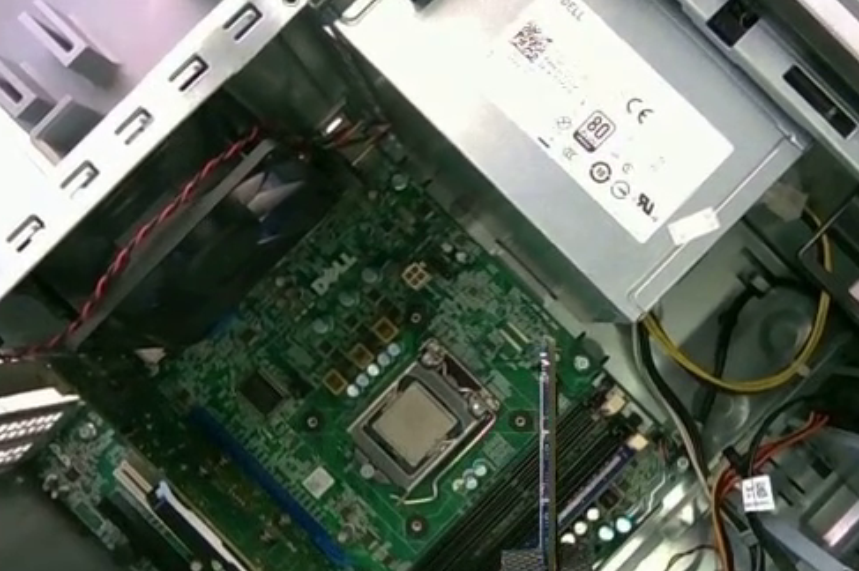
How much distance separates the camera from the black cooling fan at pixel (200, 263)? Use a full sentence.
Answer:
The scene depth at the black cooling fan at pixel (200, 263) is 24.9 cm.
